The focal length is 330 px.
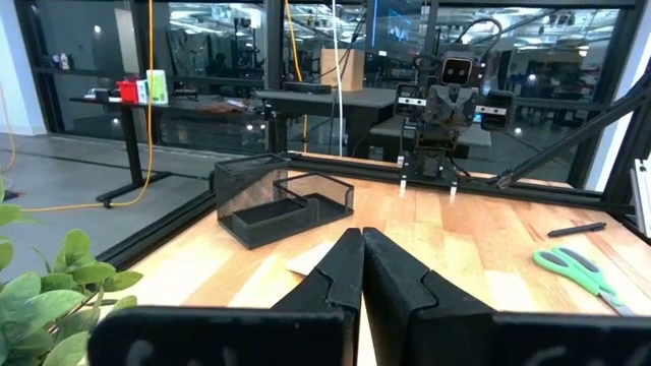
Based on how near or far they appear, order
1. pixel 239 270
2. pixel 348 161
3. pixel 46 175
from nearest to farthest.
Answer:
pixel 239 270 < pixel 348 161 < pixel 46 175

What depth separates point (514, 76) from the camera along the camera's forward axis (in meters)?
3.320

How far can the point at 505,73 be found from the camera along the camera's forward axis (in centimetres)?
332.9

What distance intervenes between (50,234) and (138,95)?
1.048 metres

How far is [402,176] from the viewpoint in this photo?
0.734m

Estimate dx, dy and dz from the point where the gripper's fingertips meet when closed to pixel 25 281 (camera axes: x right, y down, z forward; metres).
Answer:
(-0.165, 0.029, 0.057)

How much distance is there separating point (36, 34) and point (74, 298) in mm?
5230

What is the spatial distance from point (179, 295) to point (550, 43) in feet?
12.921

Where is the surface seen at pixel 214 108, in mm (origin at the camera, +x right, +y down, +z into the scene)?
(-741, -506, 2130)

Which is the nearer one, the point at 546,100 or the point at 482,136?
the point at 482,136

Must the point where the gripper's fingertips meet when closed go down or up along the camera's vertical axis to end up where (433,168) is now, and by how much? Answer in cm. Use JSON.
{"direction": "up", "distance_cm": 5.9}

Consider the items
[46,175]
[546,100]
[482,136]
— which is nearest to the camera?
[482,136]

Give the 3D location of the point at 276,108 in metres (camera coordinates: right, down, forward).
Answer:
(-0.189, -0.281, 1.187)

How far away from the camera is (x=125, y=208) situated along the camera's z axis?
2429 millimetres

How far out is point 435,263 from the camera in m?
0.448

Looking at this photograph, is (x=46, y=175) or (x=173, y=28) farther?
(x=173, y=28)

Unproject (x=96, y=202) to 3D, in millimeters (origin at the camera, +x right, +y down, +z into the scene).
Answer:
(-1781, 126, 2502)

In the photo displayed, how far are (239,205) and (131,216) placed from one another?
2.223m

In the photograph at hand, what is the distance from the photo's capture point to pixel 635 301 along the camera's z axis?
392 mm

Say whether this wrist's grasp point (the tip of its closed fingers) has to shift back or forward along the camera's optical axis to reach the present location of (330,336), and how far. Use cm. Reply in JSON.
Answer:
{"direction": "back", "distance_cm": 7.5}

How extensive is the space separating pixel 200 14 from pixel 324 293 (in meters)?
4.112

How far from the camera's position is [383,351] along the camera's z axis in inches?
2.93

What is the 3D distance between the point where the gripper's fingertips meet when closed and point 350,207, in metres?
0.471

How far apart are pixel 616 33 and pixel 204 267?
4114 mm

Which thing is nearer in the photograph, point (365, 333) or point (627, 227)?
point (365, 333)

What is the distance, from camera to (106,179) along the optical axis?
9.772 feet

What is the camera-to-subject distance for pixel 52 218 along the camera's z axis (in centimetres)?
225.5
